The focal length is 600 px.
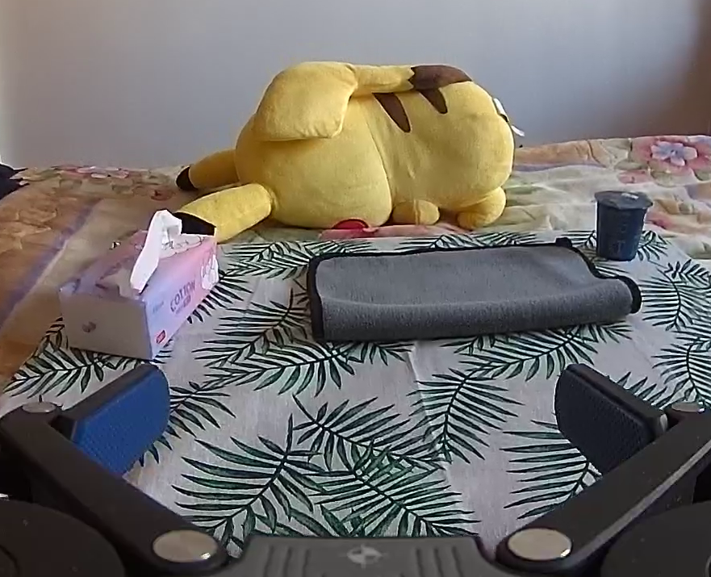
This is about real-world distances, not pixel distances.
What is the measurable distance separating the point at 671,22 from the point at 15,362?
1.89m

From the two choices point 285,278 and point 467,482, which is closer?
point 467,482

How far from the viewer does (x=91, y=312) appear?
0.43 meters

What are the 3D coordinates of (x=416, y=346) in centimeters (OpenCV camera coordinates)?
(4.6, 4.4, 45.4)

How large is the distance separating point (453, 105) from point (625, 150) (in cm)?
45.2

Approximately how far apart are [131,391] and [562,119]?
69.64 inches

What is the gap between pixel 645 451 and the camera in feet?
0.27

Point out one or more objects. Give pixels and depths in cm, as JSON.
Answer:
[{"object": "towel", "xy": [466, 291], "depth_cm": 51.3}]

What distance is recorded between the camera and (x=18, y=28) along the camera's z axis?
147.9cm

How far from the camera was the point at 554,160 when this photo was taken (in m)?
0.98

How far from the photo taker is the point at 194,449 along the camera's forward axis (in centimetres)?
33.4

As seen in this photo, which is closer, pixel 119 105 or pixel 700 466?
pixel 700 466

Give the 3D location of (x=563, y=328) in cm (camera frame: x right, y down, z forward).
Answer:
(16.9, 3.4, 46.8)

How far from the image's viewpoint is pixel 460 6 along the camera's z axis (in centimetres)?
152.7

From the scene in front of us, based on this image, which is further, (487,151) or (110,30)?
(110,30)

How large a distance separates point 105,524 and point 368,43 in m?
1.66

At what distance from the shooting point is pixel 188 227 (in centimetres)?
64.1

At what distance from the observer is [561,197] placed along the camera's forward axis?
841mm
